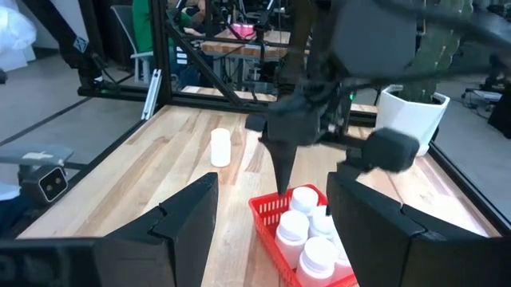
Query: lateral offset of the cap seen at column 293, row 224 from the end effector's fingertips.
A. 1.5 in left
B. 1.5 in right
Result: B
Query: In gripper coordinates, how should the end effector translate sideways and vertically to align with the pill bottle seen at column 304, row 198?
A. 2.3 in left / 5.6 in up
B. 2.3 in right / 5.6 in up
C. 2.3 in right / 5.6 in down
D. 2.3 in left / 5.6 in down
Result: C
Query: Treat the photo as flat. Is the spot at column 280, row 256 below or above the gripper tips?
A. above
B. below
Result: B
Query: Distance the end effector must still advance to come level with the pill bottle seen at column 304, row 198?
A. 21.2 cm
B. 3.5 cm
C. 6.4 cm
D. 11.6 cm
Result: A
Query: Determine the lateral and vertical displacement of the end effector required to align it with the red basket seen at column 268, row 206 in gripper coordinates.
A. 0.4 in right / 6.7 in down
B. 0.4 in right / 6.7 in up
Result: A
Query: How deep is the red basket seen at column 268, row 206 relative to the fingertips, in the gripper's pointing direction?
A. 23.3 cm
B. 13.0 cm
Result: A
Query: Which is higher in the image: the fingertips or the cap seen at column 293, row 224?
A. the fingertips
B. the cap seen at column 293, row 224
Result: A
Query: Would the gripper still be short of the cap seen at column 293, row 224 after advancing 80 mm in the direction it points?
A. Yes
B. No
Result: A
